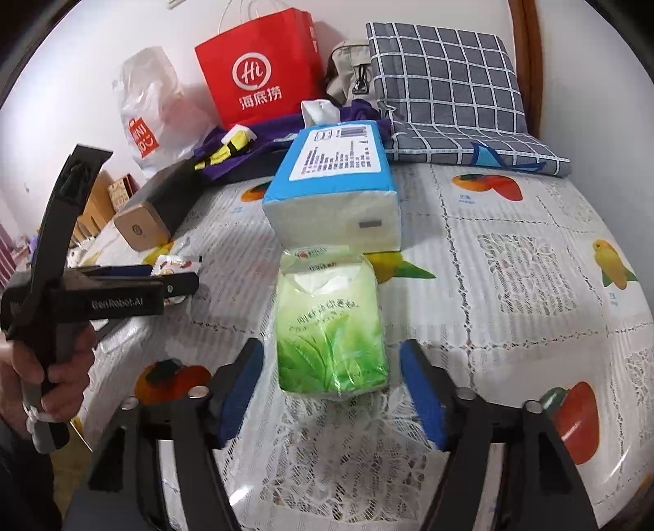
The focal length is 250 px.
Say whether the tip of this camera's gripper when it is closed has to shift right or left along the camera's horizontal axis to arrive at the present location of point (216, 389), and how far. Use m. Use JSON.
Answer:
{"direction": "left", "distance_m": 0.040}

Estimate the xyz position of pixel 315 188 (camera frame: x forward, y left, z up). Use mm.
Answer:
(154, 10, 57)

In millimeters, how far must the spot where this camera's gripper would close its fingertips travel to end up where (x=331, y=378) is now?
27

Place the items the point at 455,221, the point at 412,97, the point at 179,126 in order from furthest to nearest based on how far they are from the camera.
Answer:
the point at 179,126
the point at 412,97
the point at 455,221

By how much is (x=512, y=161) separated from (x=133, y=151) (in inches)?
30.28

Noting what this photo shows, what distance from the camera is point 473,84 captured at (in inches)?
10.86

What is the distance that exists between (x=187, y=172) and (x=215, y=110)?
1.130 feet

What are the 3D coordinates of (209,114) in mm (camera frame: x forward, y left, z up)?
(477, 303, 405)

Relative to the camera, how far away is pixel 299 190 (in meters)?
0.155

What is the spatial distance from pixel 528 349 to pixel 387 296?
0.323 feet

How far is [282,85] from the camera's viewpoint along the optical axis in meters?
0.378

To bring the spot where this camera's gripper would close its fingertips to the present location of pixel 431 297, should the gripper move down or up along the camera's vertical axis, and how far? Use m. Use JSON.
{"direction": "up", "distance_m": 0.024}

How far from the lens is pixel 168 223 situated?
0.843ft

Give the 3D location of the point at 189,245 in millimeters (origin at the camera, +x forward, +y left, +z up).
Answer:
(246, 158, 36)

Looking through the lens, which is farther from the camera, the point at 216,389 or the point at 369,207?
the point at 369,207

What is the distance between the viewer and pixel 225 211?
275 mm

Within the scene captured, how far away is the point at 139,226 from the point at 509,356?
377 millimetres

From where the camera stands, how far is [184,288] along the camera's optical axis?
179 mm

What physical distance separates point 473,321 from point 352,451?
0.099 metres

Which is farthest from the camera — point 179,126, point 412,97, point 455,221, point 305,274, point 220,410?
point 179,126

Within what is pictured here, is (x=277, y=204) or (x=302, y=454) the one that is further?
(x=277, y=204)

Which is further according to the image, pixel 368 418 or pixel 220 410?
pixel 368 418

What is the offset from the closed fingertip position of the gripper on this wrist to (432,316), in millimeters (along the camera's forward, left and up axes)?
(13, -59, 13)

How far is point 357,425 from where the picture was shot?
0.110m

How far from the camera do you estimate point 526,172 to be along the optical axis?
0.231 m

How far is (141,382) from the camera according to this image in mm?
143

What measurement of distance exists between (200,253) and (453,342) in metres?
0.235
